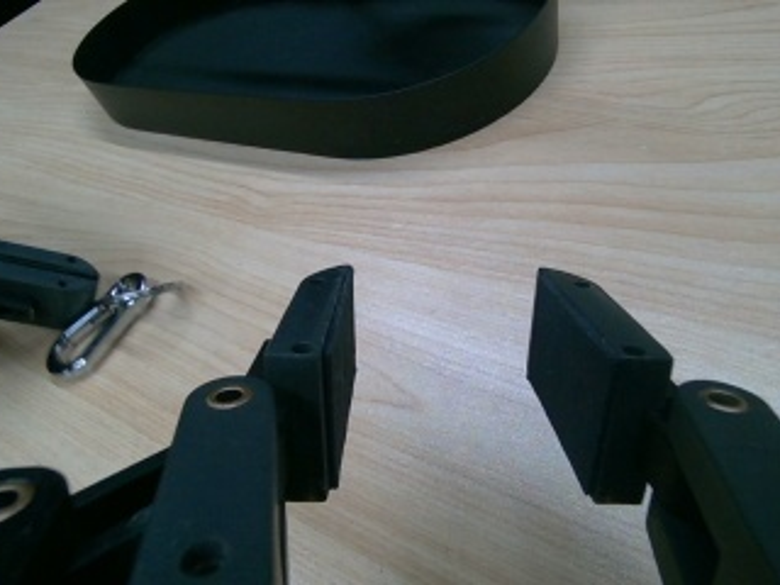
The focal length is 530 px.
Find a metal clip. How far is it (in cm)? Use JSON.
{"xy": [84, 342], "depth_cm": 20.2}
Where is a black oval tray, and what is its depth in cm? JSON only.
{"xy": [332, 79], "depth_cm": 28.2}
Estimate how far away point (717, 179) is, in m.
0.178
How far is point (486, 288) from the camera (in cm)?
17.4
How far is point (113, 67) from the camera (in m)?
0.353
